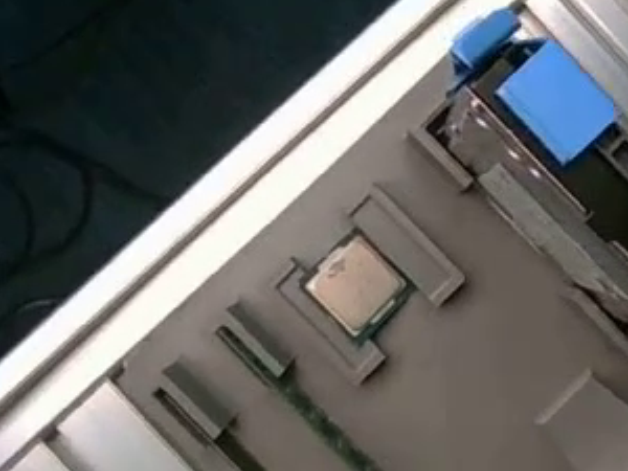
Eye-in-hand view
### Tell me the distance between the camera and the grey tray located at (486, 377). [cm]
35.5

### Please determine whether the spot at (229, 409) is closer to the camera than the disk located at (616, 195). True or false?
false

### Please compute the straight-line distance between the disk located at (616, 195) and the spot at (402, 235). [cm]
15.1

### Less than 80 cm between the lens and the spot at (465, 361)? True or false?
true

### Which is the far one, the spot at (122, 174) or the spot at (285, 178)?
spot at (122, 174)

### What is the depth value of the spot at (178, 160), in cm?
123.6

### Tell me how far into the scene the spot at (402, 235) sits, measured from the camera. [cm]
35.0

